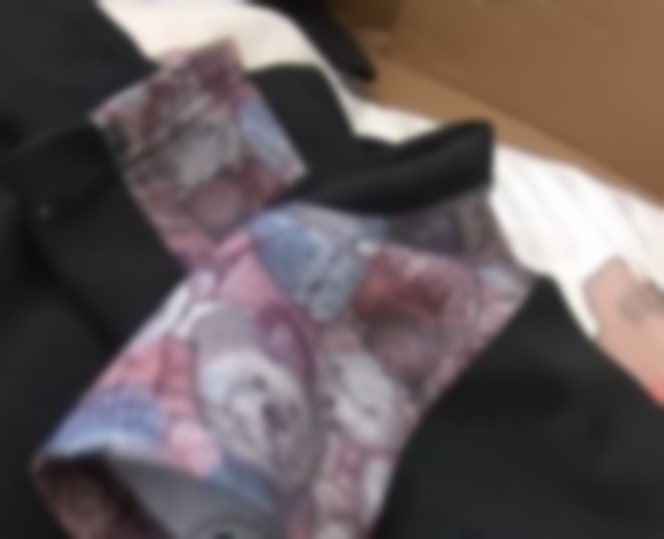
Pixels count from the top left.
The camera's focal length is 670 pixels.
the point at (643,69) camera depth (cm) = 47.6
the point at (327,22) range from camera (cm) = 50.6
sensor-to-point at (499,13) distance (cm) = 52.1
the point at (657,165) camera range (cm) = 50.3
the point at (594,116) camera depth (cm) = 51.7
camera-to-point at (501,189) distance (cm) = 40.6
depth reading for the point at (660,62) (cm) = 46.5
